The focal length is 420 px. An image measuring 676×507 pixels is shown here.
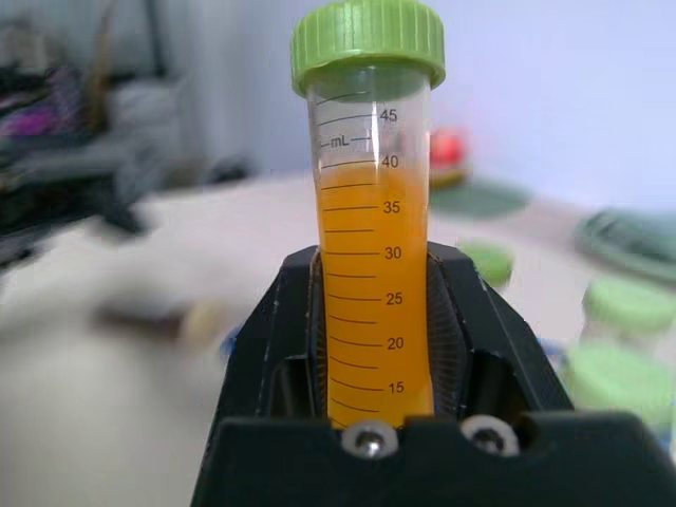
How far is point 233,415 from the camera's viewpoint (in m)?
0.063

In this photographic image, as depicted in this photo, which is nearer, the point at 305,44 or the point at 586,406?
the point at 305,44

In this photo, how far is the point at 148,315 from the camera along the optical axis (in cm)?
33.2

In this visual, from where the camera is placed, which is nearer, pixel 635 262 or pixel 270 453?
pixel 270 453

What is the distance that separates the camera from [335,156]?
0.281 feet

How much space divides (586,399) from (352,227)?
11.0 centimetres

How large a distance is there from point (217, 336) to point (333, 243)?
0.279 m

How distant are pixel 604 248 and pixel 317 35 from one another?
0.500m

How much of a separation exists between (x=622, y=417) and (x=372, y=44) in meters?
0.070

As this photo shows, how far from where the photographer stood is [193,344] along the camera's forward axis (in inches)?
13.01

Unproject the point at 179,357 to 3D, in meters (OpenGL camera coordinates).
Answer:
(-0.123, -0.084, -0.328)

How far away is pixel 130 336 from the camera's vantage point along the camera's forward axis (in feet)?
1.156

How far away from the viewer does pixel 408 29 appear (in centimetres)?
7.5

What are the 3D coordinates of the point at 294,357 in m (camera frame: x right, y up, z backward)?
(-0.006, -0.017, -0.065)

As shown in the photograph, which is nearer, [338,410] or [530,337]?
[530,337]

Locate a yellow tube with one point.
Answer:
[370, 243]

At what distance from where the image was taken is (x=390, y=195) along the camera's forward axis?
0.085 m

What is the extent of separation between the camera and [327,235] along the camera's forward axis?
92 mm
